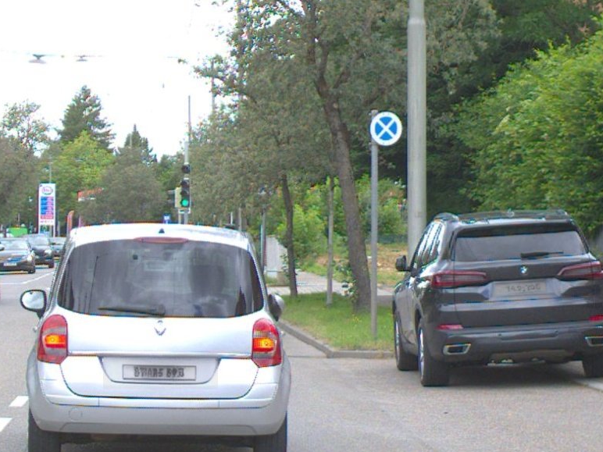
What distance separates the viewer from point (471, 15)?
1672 inches

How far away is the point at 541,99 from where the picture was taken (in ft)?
136

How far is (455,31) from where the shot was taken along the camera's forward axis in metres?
42.3

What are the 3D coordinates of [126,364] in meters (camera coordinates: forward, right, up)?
(15.99, -1.05, -0.82)

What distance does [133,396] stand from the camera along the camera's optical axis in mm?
15949

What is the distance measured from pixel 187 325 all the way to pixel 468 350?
1075cm

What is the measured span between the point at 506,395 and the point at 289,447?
8878 millimetres

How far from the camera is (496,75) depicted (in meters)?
48.8

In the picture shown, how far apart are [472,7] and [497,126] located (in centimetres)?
494

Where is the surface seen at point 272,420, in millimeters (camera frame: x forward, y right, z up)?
(16050, -175, -1158)

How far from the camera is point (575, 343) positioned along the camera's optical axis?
2633 centimetres

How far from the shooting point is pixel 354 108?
42251mm

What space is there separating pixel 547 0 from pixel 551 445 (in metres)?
32.9

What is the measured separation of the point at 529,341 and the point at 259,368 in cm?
1058

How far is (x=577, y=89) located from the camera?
1517 inches

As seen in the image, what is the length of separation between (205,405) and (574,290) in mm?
10923

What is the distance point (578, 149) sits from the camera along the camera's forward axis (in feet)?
124

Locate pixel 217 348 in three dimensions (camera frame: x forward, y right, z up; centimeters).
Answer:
(1602, -50, -73)
